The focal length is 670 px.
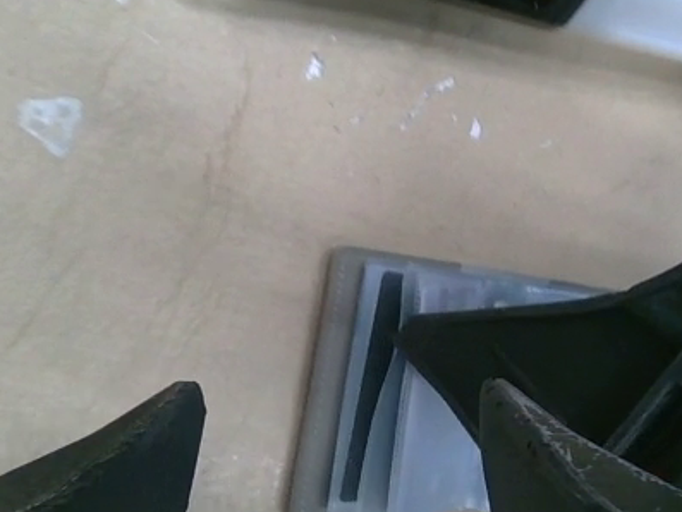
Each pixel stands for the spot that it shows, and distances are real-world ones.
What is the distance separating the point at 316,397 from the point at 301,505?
40 mm

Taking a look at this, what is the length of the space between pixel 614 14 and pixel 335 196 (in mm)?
122

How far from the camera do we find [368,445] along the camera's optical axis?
24.2 cm

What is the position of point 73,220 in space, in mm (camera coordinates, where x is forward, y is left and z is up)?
(203, 79, 10)

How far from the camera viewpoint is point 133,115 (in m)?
0.207

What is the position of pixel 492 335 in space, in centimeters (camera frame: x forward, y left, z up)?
(19.9, -4.6, -2.4)

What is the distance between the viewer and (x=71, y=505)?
0.081m

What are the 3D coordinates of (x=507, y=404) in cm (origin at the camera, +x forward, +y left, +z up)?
(12.1, -3.1, -2.7)

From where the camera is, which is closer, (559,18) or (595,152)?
(559,18)

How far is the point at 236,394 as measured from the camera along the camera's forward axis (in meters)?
0.231

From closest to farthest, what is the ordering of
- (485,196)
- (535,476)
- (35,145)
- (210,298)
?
(535,476) → (35,145) → (210,298) → (485,196)

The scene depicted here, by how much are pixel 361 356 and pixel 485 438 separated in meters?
0.109

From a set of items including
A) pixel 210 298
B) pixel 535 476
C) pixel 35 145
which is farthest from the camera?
pixel 210 298

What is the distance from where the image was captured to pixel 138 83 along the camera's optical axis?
0.680 ft

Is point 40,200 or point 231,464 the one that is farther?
point 231,464

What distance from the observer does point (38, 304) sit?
0.201 meters

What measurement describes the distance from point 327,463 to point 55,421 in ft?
0.306

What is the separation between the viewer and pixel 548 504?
9.1cm

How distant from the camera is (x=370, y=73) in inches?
9.50

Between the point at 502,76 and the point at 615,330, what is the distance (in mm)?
131

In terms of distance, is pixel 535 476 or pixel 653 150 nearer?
pixel 535 476

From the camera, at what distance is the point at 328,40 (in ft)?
0.765

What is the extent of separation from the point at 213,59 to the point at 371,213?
0.076 m
